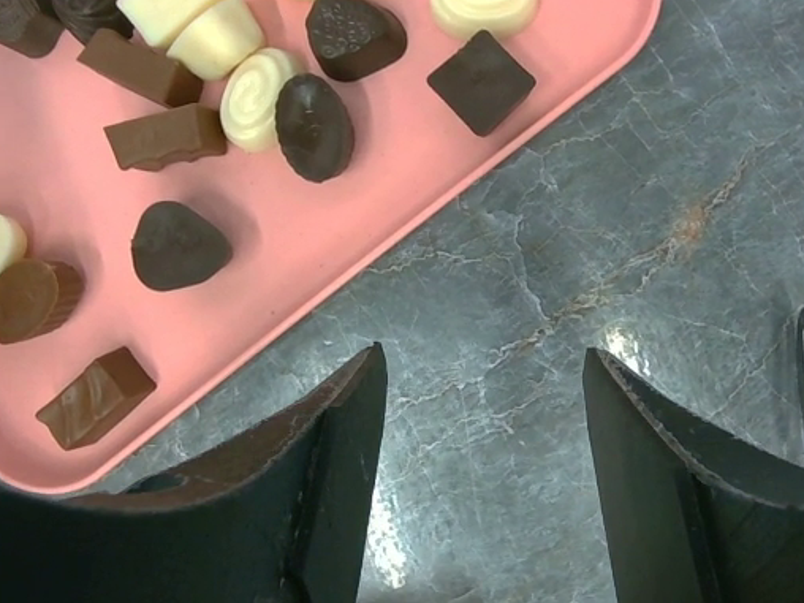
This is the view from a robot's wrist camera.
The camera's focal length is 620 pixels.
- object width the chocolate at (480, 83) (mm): 27
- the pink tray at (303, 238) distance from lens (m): 0.23
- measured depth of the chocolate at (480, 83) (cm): 21
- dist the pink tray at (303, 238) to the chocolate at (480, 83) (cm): 9
